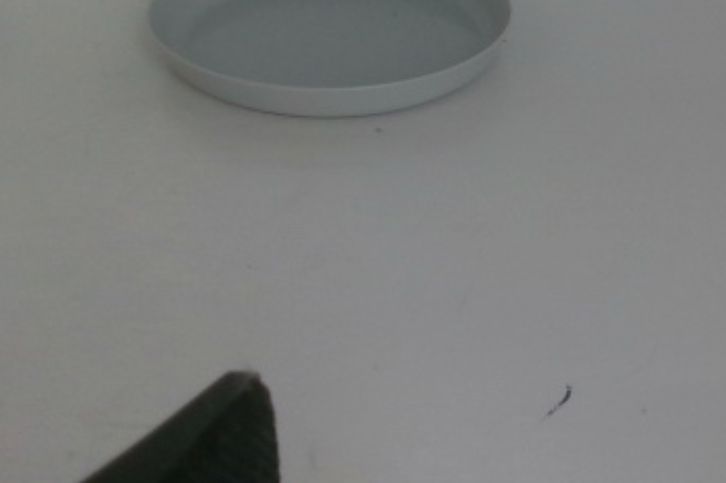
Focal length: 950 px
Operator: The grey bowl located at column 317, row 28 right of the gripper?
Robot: nope
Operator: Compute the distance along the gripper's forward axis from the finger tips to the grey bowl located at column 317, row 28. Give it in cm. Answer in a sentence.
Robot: Along the gripper's pointing direction, the grey bowl located at column 317, row 28 lies ahead of the fingertips by 41.8 cm.
